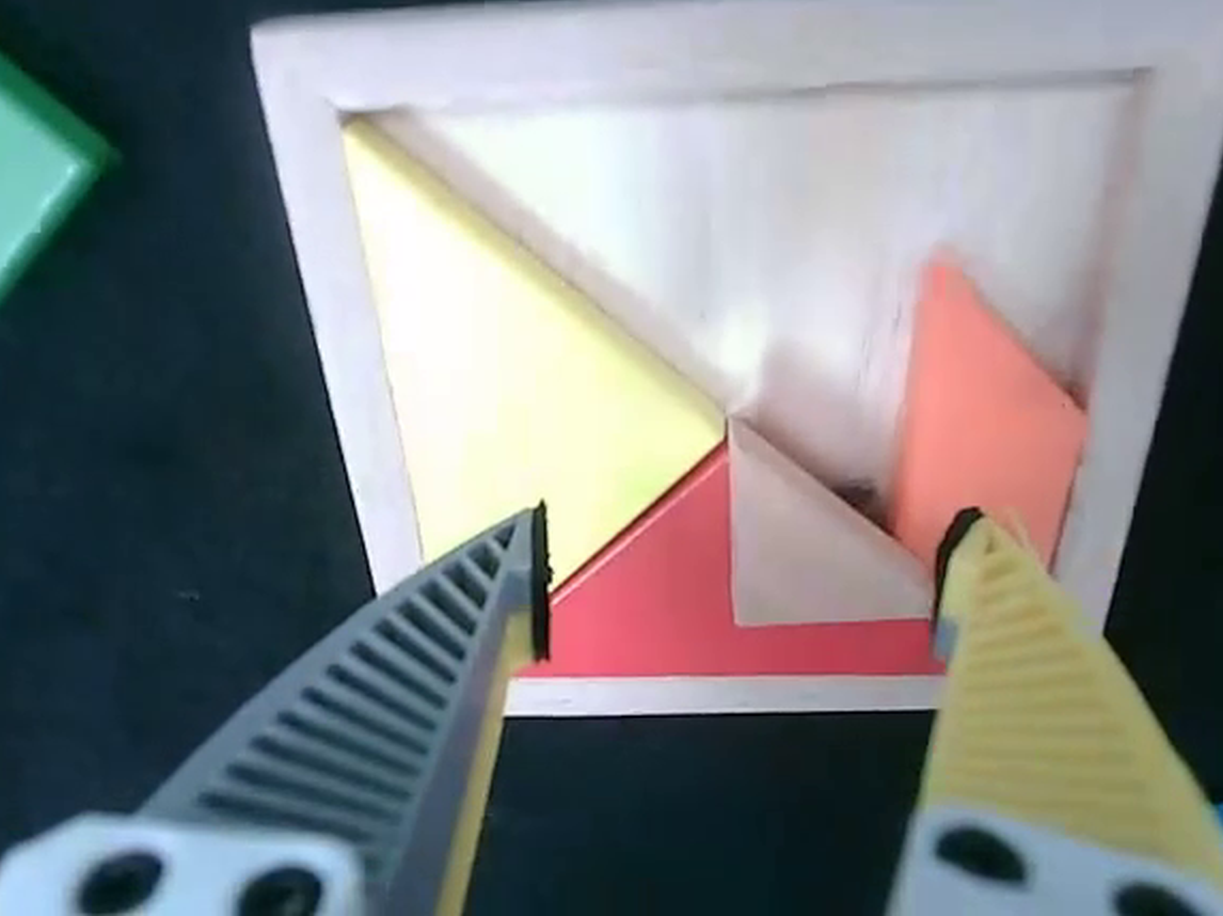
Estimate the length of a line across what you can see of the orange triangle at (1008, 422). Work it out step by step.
Actual size ≈ 2.9 cm
Opposite edges: (905, 409), (1085, 432)
Size in the image = √((1085 − 905)² + (432 − 409)²) = 181 px
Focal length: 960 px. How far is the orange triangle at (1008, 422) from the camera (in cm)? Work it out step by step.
Distance = focal length × actual size ÷ size in the image = 960 × 2.9 ÷ 181 = 15.4 cm
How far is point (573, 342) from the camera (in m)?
0.154
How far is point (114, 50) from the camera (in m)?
0.135
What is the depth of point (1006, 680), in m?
0.097
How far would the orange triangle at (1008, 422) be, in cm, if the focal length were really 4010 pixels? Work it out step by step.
Distance = focal length × actual size ÷ size in the image = 4010 × 2.9 ÷ 181 = 64.2 cm
